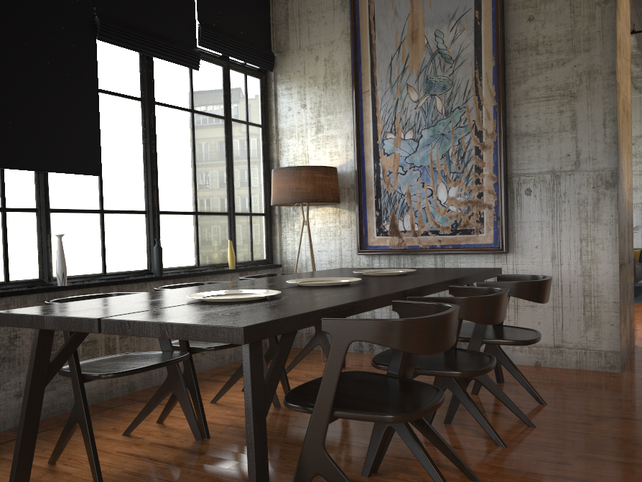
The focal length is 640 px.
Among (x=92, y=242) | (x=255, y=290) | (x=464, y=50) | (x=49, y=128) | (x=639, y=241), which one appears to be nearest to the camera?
(x=255, y=290)

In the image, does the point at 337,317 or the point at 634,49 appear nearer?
the point at 337,317

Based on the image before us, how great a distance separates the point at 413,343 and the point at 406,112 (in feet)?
14.8

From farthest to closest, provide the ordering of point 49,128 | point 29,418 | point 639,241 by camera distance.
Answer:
point 639,241 > point 49,128 > point 29,418

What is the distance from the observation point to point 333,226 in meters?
7.27

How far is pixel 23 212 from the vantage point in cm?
487

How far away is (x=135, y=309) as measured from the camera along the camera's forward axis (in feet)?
10.3

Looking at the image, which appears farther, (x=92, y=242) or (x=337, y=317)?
(x=92, y=242)

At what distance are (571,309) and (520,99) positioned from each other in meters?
2.07

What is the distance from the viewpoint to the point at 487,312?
11.2 feet

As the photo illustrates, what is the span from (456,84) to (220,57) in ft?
8.24

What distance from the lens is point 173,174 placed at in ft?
20.5

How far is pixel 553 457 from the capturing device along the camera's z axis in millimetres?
3679

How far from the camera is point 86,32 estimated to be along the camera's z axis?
209 inches

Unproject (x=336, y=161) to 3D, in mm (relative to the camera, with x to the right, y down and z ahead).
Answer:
(176, -901, 7227)

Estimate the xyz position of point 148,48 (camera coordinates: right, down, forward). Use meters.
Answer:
(-1.57, -1.75, 5.85)

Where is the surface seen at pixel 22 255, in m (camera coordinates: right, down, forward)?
(-2.26, 0.11, 4.85)

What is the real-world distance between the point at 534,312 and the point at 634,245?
36.7 ft

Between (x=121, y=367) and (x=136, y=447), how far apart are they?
701mm

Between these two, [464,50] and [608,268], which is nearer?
[608,268]

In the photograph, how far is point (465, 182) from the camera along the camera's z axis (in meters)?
6.40

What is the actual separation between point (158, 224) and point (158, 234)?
9cm

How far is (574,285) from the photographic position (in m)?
5.95
